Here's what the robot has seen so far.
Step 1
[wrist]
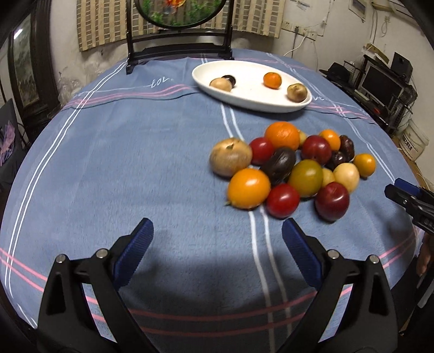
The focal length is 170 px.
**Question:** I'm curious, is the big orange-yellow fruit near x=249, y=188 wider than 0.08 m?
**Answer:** Nope.

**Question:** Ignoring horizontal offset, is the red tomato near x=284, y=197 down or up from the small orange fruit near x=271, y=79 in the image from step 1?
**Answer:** Down.

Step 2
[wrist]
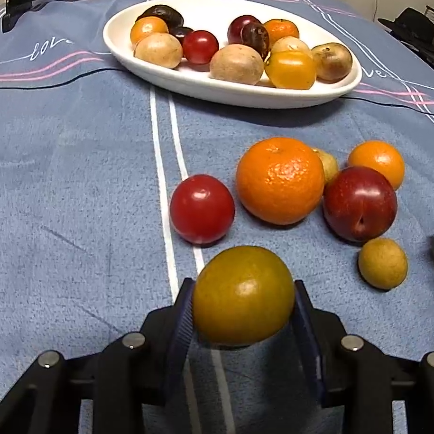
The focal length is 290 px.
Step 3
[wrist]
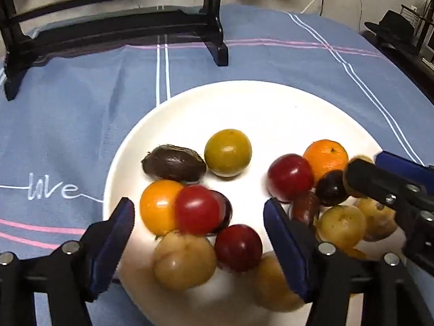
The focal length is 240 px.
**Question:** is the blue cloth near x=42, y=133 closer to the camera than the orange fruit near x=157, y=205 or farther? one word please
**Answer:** Farther.

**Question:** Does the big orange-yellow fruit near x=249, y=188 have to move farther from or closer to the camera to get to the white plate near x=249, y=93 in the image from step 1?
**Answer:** Farther.

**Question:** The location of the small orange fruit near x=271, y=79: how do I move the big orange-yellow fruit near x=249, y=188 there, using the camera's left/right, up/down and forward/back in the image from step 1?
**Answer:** Right: 0.096 m / up: 0.220 m / forward: 0.180 m.

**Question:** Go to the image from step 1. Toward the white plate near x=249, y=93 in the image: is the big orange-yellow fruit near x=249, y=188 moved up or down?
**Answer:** Up.

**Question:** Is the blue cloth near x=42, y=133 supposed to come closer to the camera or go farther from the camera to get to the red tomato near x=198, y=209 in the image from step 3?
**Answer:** Closer.

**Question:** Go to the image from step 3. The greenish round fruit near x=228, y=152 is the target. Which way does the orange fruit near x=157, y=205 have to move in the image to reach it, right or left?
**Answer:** Right.

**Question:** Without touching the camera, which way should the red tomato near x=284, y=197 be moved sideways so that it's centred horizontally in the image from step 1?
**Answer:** Left.

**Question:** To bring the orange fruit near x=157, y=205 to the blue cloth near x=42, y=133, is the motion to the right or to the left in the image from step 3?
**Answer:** Left.

